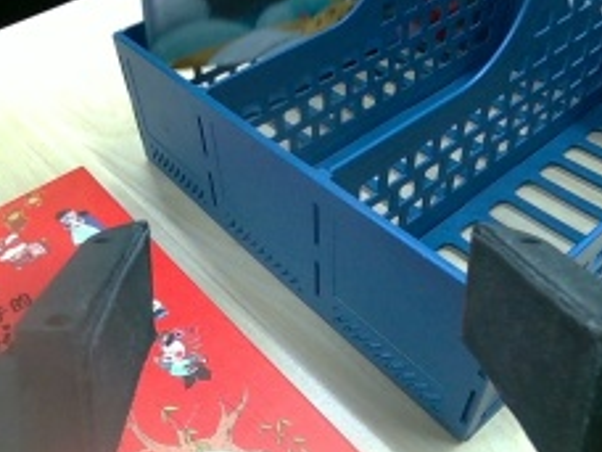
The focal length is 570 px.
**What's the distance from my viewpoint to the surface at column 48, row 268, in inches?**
It's 10.5 inches away.

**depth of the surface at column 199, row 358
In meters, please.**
The surface at column 199, row 358 sits about 0.228 meters away.

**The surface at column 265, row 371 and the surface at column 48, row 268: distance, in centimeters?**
Looks like 12.1 centimeters.

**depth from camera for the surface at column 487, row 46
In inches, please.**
16.1 inches, roughly.

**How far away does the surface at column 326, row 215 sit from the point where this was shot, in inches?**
The depth is 8.8 inches.

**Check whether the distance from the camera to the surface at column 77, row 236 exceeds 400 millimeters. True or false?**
false

